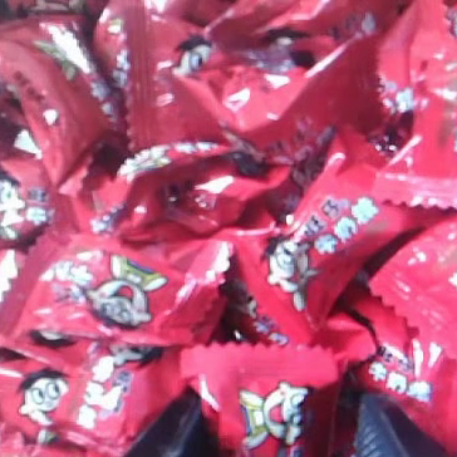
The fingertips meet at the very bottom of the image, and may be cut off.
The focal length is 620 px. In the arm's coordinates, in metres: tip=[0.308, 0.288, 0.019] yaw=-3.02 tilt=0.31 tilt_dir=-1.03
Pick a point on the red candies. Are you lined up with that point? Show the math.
Red candies: pixel (451, 165)
Spot straight below the gripper: (282, 439)
Gap right in the picture ≈ 0.031 m
Gap up in the picture ≈ 0.053 m
Picture right, in the arm's axes = (cos(yaw), sin(yaw)) = (cos(-3.02), sin(-3.02)) = (-0.993, -0.121)
Picture up, in the arm's axes = (-sin(yaw), cos(yaw)) = (0.121, -0.993)
Move = gap right * picture right + gap up * picture up = 0.031 * (-0.993, -0.121) + 0.053 * (0.121, -0.993) = (-0.024, -0.056) m
Goal = tip + move = (0.308, 0.288) + (-0.024, -0.056) = (0.284, 0.232) m
Distance to move = sqrt((-0.024)^2 + (-0.056)^2) = 0.061 m
Lined up (within 0.02 m)? 0.061 >= 0.02, so no
